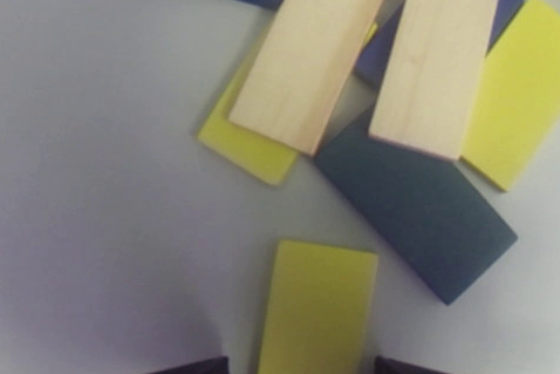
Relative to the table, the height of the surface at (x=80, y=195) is 0.0 cm.
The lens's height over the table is 11.6 cm.
